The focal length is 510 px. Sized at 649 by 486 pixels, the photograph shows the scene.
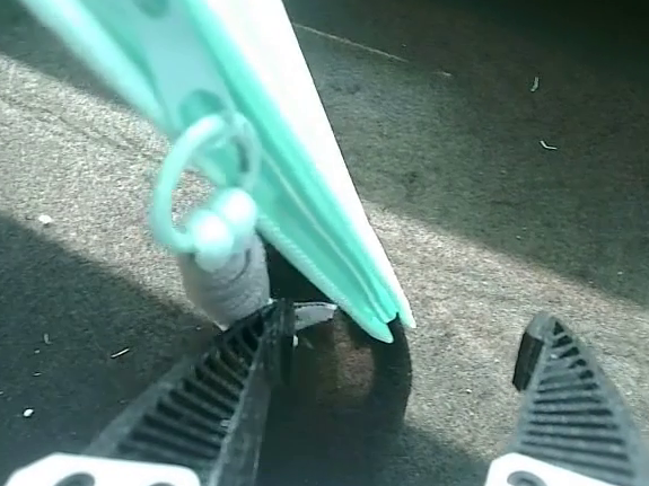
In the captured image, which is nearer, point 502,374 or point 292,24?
point 502,374

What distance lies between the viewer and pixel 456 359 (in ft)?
0.781

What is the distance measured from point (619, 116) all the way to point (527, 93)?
0.168 feet

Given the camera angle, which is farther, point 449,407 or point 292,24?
point 292,24

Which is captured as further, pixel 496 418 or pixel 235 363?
pixel 496 418

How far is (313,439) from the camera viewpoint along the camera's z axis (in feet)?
0.736

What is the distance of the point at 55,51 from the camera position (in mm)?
313

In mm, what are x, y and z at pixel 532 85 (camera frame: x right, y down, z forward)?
(121, -92, 303)

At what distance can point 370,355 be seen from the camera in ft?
0.783

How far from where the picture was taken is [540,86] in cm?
30.3

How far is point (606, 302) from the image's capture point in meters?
0.249

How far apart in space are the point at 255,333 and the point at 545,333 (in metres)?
0.066

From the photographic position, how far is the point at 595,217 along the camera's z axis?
0.877 ft

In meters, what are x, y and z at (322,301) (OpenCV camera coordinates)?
(-0.001, 0.029, 0.252)

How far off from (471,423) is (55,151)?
0.845 ft

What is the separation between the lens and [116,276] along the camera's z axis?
25.5 cm

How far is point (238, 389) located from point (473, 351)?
16.2 centimetres

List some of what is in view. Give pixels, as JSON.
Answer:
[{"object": "grey toggle", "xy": [227, 289]}, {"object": "pouch", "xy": [283, 188]}, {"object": "teal ring", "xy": [199, 193]}]
